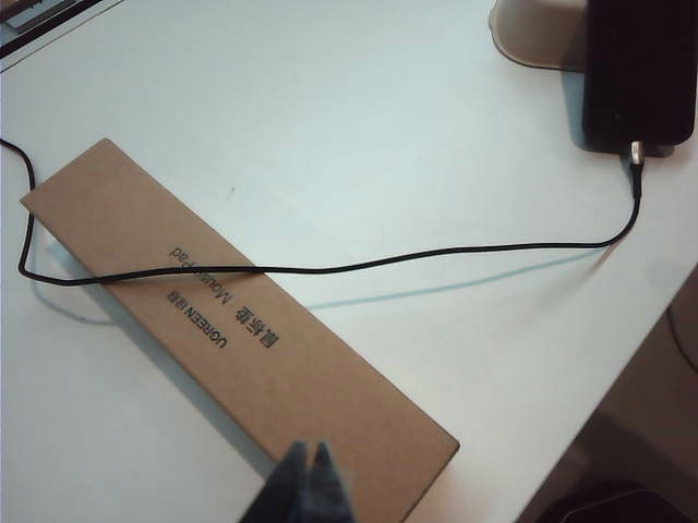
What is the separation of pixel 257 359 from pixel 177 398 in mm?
92

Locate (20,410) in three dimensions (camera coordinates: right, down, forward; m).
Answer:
(-0.216, 0.094, 0.316)

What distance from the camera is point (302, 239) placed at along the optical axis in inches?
14.56

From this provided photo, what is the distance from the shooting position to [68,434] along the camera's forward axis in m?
0.309

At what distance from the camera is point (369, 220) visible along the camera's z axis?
14.81 inches

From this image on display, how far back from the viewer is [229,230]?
0.375m

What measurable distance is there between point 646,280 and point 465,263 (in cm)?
12.5

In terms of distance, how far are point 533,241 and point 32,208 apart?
1.101ft

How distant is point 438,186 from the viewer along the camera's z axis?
0.389 meters

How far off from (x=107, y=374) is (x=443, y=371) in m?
0.220

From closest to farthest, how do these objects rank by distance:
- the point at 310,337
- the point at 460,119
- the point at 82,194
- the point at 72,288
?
the point at 310,337 → the point at 82,194 → the point at 72,288 → the point at 460,119

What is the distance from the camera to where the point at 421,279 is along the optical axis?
353 millimetres

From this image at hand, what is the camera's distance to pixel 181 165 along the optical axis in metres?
0.403

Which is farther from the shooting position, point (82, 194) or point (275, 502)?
point (82, 194)

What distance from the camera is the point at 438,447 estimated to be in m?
0.240

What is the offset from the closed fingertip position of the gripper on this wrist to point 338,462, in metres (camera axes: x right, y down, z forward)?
(0.000, 0.058, 0.143)

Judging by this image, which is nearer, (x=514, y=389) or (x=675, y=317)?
(x=514, y=389)

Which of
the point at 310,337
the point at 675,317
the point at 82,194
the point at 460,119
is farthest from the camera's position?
the point at 675,317

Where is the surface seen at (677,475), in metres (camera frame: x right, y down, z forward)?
(0.634, 0.423, 0.983)

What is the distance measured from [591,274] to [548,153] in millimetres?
109

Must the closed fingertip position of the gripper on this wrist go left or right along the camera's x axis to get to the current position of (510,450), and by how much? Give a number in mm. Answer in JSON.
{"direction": "right", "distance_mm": 101}

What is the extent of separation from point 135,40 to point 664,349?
1.151 metres

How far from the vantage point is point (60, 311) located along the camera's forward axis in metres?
0.347

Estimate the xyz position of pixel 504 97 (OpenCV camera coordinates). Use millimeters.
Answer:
(126, -143, 429)

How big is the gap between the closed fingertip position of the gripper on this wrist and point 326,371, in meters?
0.164

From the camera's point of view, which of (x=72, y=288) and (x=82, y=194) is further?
(x=72, y=288)

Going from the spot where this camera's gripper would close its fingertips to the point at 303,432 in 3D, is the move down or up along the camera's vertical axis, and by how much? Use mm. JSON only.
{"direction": "down", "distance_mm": 46}
